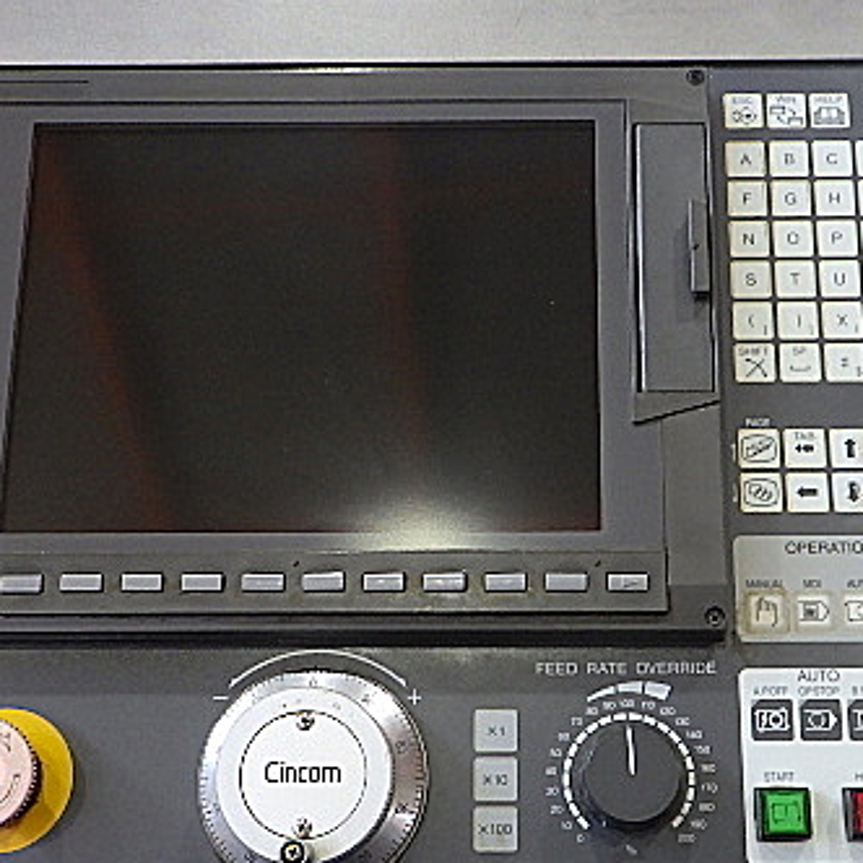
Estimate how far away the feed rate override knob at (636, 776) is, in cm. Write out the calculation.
Edges: (570, 776), (688, 776)
True size ≈ 4.1 cm
Apparent size = 688 − 570 = 118 px
Focal length ≈ 1350 px
Distance = focal length × true size ÷ apparent size = 1350 × 4.1 ÷ 118 = 46.9 cm
